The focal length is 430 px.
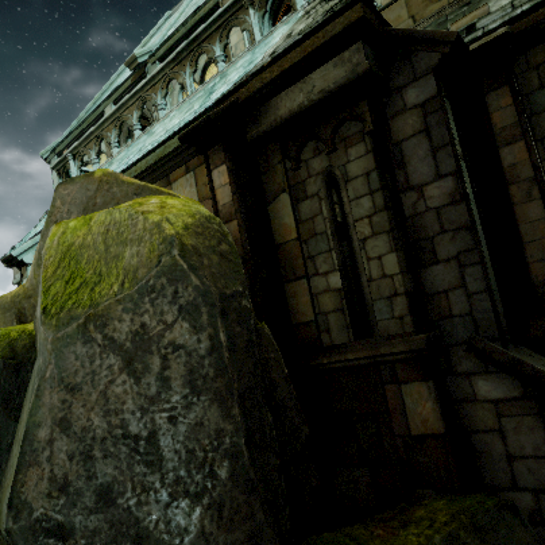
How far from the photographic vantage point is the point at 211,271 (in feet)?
10.3

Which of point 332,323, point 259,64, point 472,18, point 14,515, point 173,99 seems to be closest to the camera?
point 14,515

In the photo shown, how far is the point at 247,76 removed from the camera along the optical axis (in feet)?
21.6

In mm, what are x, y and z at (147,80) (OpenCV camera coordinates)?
(-2869, -4368, 10094)

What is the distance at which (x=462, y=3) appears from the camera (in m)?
7.97

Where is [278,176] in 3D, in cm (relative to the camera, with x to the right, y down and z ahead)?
(8, -145, 668)

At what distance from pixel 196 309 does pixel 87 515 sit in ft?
5.18

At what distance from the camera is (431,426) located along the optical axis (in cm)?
518

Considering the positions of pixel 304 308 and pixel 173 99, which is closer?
pixel 304 308

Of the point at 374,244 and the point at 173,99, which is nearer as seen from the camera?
the point at 374,244

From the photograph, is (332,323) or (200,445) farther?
(332,323)

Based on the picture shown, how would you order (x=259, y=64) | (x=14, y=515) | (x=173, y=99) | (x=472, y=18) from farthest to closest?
(x=173, y=99) → (x=472, y=18) → (x=259, y=64) → (x=14, y=515)

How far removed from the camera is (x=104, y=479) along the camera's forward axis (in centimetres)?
286

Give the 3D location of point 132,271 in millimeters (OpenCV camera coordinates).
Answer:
(-1045, 2, 3207)

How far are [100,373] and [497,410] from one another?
4.52 meters

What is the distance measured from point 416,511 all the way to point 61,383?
10.9 feet

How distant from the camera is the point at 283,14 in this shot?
10.9 metres

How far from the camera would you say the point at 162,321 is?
3025 mm

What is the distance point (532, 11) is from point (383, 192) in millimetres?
3492

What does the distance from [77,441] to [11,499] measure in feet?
1.97

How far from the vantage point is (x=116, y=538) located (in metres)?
2.79

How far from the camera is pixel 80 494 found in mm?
2846

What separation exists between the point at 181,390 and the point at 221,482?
0.68 metres
